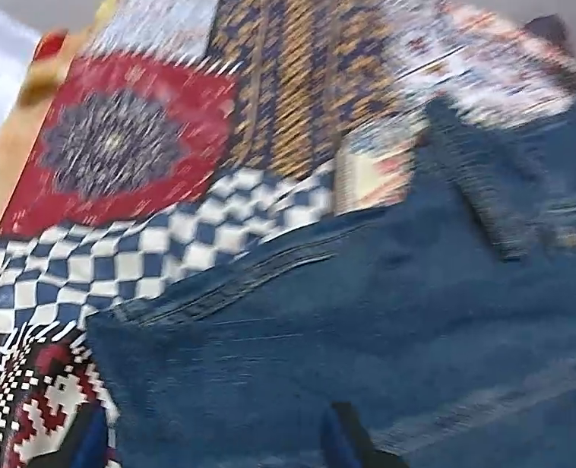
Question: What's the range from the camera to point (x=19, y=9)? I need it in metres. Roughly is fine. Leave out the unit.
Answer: 1.08

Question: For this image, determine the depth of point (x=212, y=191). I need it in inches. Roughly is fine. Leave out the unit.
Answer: 11

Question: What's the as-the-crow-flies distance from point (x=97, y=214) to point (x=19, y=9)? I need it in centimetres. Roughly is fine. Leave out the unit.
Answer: 119

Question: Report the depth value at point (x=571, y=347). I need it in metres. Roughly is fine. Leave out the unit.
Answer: 0.20

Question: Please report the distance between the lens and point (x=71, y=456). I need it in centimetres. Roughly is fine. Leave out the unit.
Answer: 8

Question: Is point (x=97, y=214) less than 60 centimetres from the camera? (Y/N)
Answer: Y

